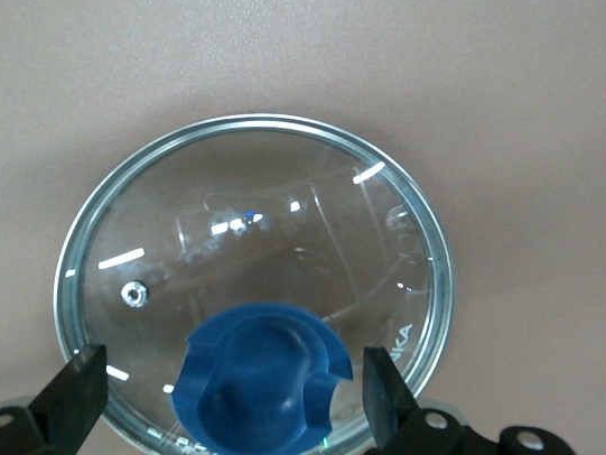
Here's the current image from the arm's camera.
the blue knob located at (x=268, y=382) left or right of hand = right
